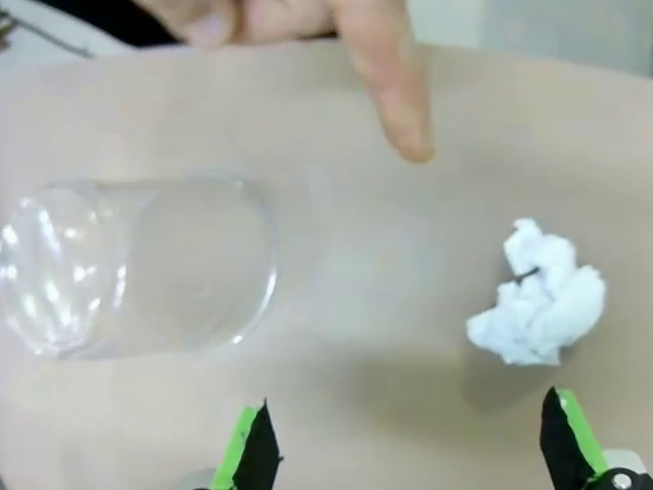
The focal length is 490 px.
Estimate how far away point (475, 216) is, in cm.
22.1
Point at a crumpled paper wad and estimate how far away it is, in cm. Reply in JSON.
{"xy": [539, 294], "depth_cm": 18.8}
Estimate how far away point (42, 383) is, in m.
0.251
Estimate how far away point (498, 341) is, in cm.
20.1
